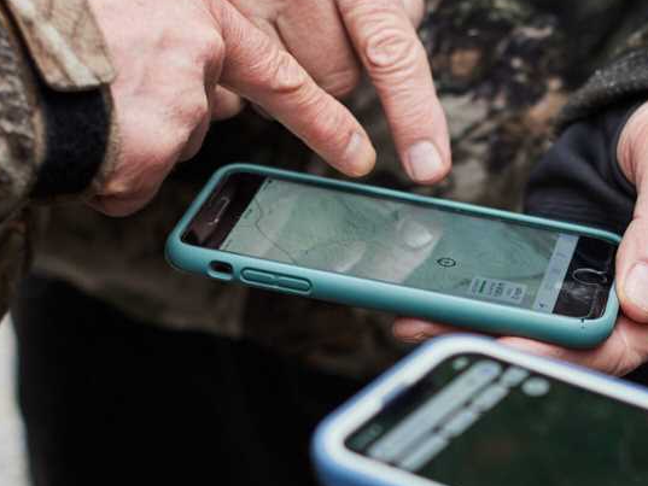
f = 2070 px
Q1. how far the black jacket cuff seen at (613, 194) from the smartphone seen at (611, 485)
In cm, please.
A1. 15.1cm

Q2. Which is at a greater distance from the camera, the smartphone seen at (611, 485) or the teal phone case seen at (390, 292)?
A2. the teal phone case

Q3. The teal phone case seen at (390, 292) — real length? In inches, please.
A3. 5.4in

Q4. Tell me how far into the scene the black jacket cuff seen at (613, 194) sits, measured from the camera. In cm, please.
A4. 65.3cm

